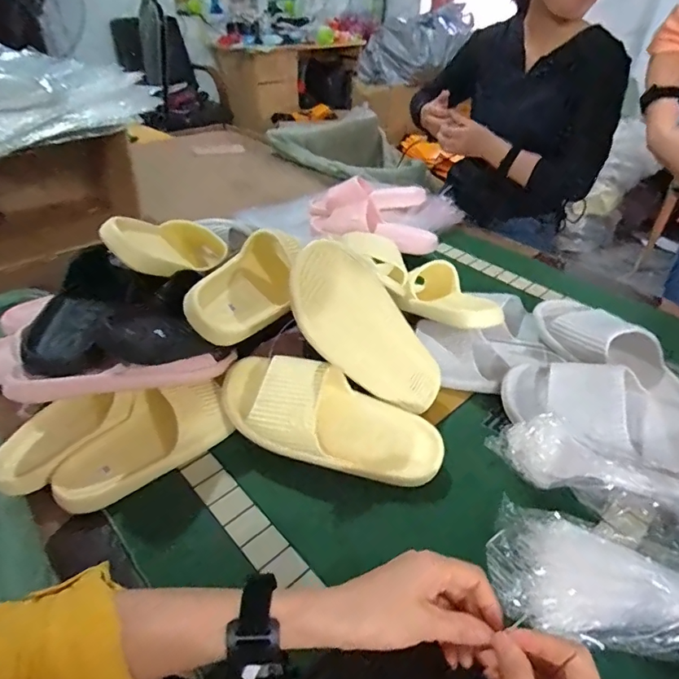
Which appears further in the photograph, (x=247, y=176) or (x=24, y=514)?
(x=247, y=176)

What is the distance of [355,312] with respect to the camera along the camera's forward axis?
53.1 cm

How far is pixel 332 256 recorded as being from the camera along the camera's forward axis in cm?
48.3

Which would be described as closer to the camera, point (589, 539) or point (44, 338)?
point (589, 539)

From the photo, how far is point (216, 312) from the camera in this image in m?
0.546

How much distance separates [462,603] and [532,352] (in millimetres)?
423

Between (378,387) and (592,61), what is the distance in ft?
2.973

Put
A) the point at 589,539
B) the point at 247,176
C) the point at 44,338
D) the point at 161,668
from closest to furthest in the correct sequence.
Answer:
1. the point at 161,668
2. the point at 589,539
3. the point at 44,338
4. the point at 247,176

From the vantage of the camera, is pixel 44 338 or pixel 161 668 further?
pixel 44 338

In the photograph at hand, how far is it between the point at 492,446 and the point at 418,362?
0.132m

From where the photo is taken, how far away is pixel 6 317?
0.699 metres

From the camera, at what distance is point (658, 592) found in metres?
0.409

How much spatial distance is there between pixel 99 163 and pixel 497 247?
871mm

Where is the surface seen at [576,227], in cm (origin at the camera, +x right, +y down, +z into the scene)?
(123.8, -58.4, 245.6)

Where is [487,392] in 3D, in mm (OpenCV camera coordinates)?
(202, 73, 643)

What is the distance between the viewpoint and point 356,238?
715 mm

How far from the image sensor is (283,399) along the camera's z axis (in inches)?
20.93

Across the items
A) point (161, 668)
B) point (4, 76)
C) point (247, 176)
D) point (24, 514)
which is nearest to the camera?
point (161, 668)

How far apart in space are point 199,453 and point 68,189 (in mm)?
799

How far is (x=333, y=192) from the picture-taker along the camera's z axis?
40.90 inches

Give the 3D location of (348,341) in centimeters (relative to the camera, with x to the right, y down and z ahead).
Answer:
(1.0, 0.2, 54.9)

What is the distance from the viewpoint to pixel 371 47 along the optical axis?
2426mm

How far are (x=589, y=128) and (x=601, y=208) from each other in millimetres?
1529
